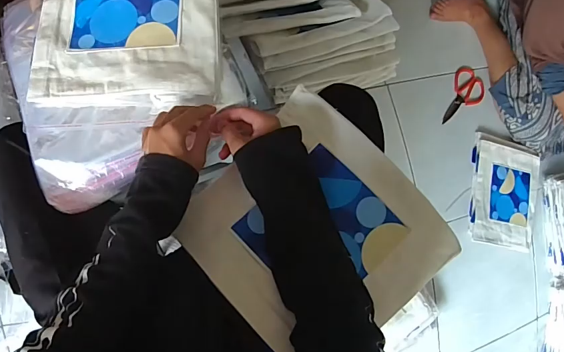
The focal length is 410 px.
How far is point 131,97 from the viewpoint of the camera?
0.51 metres

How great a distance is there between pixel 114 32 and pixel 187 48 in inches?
4.15

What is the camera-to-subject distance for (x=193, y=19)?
0.51 meters

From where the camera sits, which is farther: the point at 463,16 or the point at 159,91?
the point at 463,16

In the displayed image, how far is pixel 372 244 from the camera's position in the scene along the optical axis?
46.7 cm

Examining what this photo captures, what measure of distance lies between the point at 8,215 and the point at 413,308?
3.040 ft

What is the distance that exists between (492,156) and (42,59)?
1.12 metres

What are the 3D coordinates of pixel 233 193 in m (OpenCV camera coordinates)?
(-0.059, 0.021, 0.502)

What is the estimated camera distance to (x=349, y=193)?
19.40 inches

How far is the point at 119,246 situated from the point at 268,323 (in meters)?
0.18

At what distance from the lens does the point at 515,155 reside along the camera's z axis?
1075 mm

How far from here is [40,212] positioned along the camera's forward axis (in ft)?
1.46

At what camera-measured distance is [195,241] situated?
488mm

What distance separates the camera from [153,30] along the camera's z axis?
0.50 m

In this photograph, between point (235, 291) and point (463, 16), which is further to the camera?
point (463, 16)

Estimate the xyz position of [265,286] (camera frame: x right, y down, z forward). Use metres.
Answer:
(-0.016, 0.123, 0.448)

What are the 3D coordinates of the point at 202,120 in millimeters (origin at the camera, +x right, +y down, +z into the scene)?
(-96, -68, 491)

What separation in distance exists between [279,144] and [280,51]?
32.6 centimetres

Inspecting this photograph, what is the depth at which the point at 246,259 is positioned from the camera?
46.5 centimetres

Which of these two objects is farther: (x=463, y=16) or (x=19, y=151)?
(x=463, y=16)

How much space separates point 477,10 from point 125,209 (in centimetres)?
120.6
